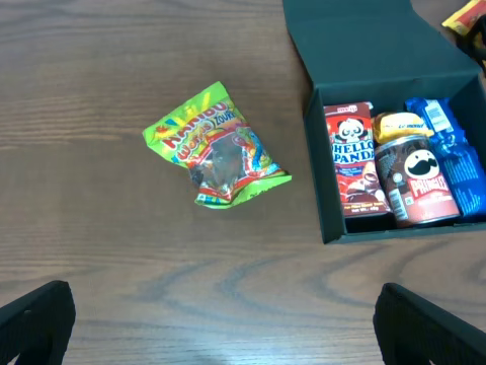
From the fingertips, the distance to the blue packet at (456, 155) comes to 414 millimetres.
Horizontally, the yellow snack packet at (395, 126) is offset from the gripper to the right.
In the photo, the small snack can at (422, 202) is found to the right of the gripper.
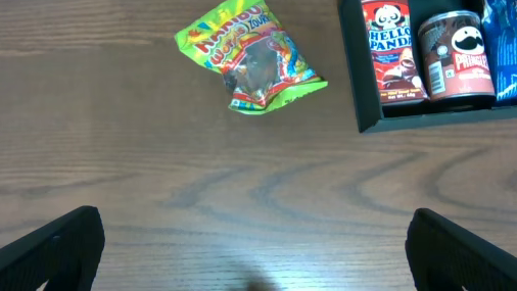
From the fingertips, the distance to the Meiji panda packet at (386, 11) comes to 376 millimetres.
Horizontally, the small snack can at (459, 78) is offset from the gripper to the right.
In the photo, the blue packet at (509, 19) is found to the right of the gripper.
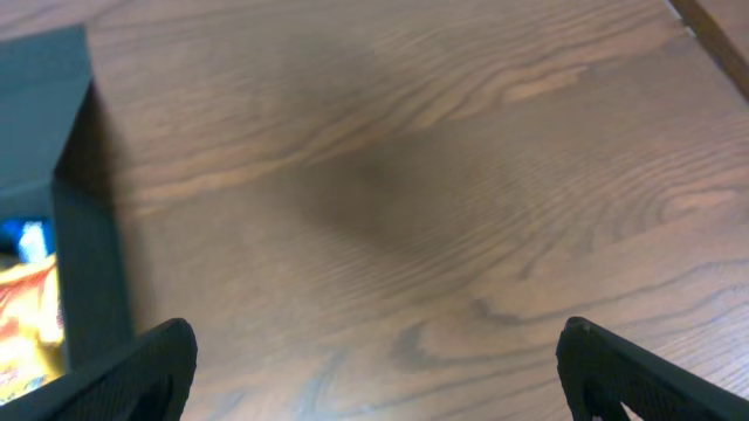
From the fingertips, the distance to the box at (48, 95) comes to 445 millimetres.
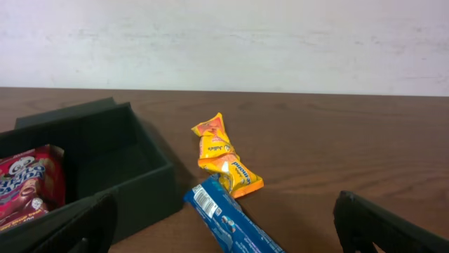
From the fingertips, the distance to the blue packet at (240, 237) comes to 144 millimetres.
